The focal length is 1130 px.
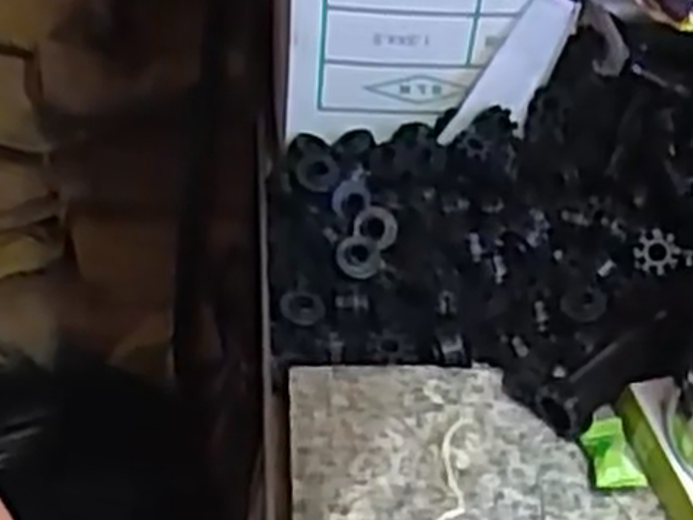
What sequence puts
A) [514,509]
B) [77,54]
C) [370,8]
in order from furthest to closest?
[77,54]
[370,8]
[514,509]

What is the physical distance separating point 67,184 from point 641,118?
0.88 meters

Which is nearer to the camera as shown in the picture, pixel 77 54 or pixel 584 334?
pixel 584 334

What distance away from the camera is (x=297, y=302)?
1.535 feet

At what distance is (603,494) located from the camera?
40.3cm

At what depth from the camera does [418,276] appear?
1.540ft

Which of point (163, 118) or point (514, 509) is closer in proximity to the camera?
point (514, 509)

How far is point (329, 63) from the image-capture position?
1.669 ft

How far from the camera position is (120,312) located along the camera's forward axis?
1346 mm

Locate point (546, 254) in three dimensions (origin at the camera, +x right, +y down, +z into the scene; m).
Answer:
(0.085, -0.003, 0.475)

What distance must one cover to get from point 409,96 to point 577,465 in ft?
0.64

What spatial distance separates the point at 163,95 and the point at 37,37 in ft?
0.50

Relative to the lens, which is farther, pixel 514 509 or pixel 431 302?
pixel 431 302

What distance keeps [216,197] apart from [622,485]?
88.3 centimetres

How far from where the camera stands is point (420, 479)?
406 millimetres

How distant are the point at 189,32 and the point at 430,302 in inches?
26.60

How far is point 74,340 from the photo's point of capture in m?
1.37

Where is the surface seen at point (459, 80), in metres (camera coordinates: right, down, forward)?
(0.052, -0.081, 0.521)

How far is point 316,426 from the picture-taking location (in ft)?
1.38

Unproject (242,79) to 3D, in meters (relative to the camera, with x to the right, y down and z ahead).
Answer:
(-0.094, -0.168, 1.108)

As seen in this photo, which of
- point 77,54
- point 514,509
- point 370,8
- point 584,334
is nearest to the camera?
point 514,509

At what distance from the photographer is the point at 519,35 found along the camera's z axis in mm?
504

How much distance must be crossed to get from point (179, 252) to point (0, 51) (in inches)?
11.69
